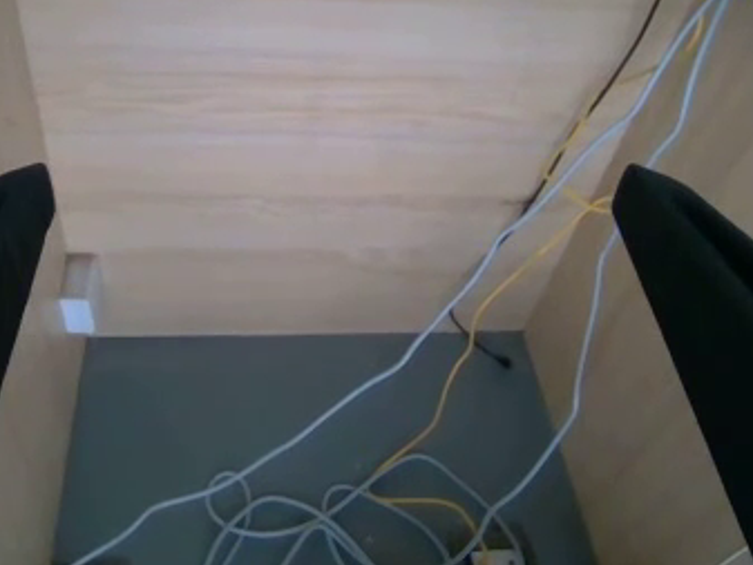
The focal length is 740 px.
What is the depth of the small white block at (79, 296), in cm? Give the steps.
Physical size ≈ 11.5 cm
Endpoints: (79, 255), (79, 333)
Size in pixels = 333 - 255 = 78 px
Depth = focal length × physical size / size in pixels = 740 × 11.5 / 78 = 109.1 cm
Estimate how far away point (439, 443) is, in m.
1.141
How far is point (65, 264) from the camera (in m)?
1.082
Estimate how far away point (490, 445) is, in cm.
114.5
